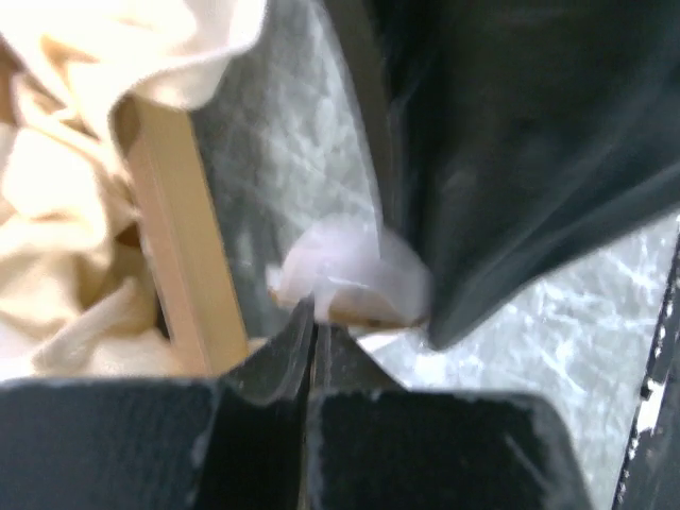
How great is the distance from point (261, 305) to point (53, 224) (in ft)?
0.409

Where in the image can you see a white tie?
[351,278]

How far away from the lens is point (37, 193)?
0.406 feet

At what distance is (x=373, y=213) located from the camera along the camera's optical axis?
9.15 inches

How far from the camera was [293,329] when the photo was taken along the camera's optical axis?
0.109 m

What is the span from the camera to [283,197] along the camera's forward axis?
0.764 feet

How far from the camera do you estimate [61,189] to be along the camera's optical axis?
0.412ft

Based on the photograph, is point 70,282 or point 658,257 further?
point 658,257

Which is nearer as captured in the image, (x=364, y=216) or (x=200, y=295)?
(x=200, y=295)

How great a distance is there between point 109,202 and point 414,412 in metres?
0.132

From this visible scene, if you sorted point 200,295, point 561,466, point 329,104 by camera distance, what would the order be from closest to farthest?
1. point 561,466
2. point 200,295
3. point 329,104

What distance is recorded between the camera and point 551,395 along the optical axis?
23.9cm

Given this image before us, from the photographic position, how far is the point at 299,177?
232 mm

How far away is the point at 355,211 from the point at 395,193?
5.94 inches

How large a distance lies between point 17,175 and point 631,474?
33.0cm

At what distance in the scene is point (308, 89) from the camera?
22.8cm

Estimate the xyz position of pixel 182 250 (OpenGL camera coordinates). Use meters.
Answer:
(-0.054, 0.003, -0.144)

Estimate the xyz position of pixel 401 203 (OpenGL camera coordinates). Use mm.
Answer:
(13, 11, -85)
